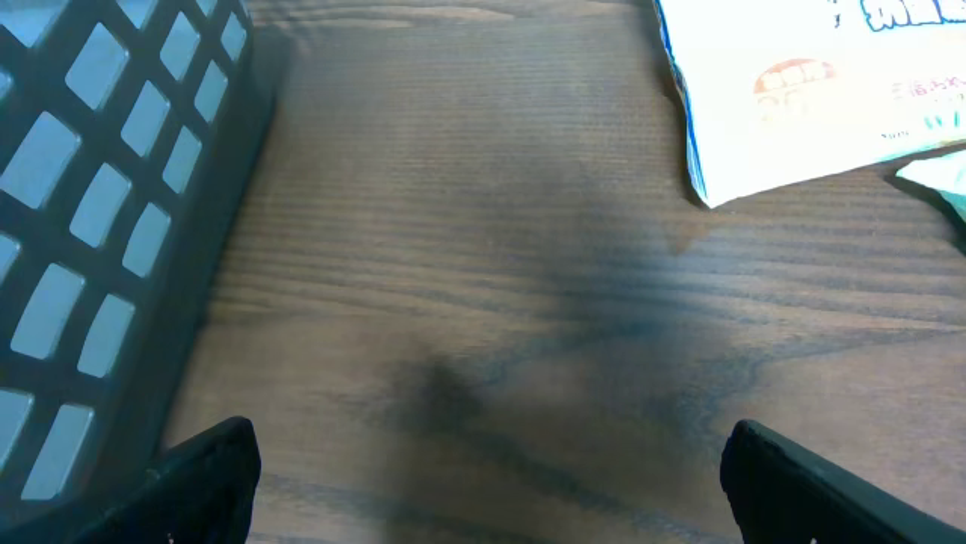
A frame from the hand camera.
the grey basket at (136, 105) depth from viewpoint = 16.1 cm
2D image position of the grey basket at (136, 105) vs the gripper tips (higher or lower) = higher
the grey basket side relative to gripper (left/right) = left
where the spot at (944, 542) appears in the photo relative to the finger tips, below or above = below
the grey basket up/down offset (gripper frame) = up: 5.1 cm
